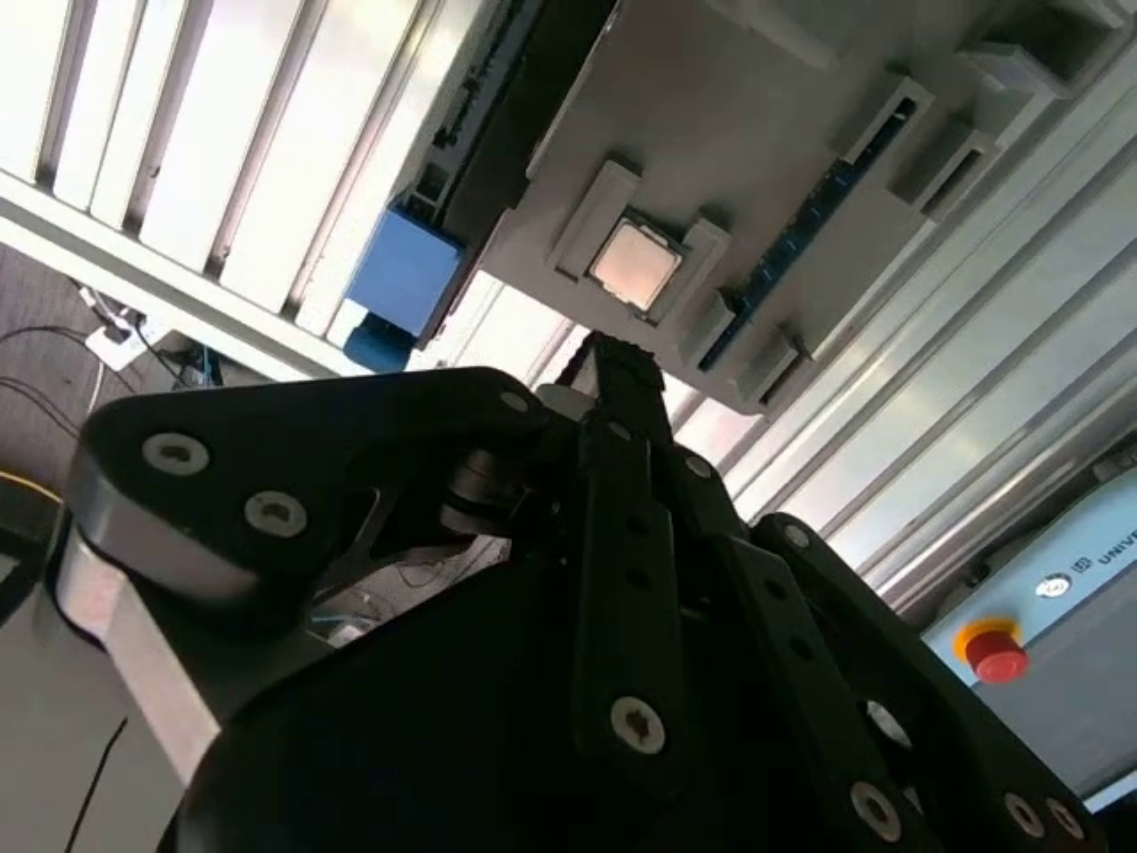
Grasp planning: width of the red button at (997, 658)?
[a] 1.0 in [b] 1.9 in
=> [a] 1.0 in
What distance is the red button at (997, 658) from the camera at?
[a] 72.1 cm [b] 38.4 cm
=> [b] 38.4 cm
